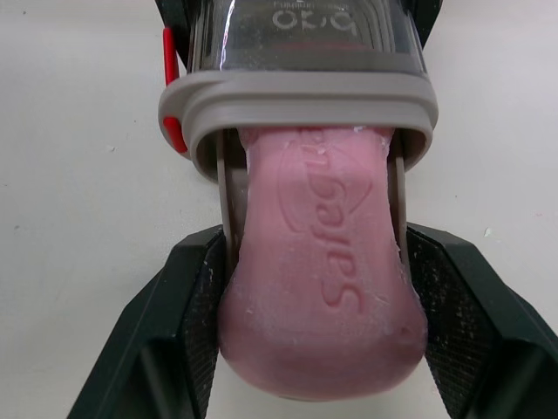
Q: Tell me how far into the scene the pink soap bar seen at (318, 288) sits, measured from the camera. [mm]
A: 71 mm
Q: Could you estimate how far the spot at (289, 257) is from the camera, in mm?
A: 74 mm
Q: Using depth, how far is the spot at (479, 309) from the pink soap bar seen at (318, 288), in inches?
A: 1.2 in
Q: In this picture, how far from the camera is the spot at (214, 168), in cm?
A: 10.3 cm
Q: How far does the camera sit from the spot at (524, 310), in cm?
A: 6.0 cm
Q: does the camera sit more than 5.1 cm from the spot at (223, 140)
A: yes
